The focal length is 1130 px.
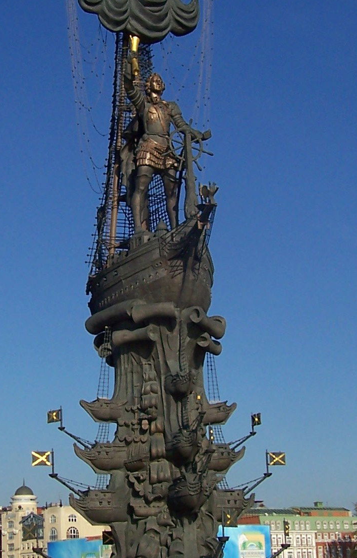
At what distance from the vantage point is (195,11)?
76.3 meters

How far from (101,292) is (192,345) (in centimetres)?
718

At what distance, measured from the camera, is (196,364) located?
212ft

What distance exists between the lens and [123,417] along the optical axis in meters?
63.2

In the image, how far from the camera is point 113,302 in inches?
2594

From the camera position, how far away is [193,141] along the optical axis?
65.7 meters

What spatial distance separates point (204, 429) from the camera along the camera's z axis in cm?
6277

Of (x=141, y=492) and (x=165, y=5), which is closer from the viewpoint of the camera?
(x=141, y=492)

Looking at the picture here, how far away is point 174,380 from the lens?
61654mm

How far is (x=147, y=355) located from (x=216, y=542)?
1106cm

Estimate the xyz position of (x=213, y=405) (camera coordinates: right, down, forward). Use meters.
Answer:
(1.98, 7.34, 65.85)

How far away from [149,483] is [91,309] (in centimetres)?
1277

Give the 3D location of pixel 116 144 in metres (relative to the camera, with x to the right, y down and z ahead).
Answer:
(-3.98, -8.61, 71.68)

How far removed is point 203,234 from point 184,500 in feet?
47.2

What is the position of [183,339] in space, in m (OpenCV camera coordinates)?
(0.28, 3.43, 63.69)

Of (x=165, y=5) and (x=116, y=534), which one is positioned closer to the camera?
(x=116, y=534)

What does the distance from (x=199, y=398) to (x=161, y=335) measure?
421 cm

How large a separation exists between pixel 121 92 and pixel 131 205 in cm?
910

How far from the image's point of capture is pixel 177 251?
206ft

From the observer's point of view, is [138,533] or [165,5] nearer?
[138,533]

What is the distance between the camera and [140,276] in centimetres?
6388
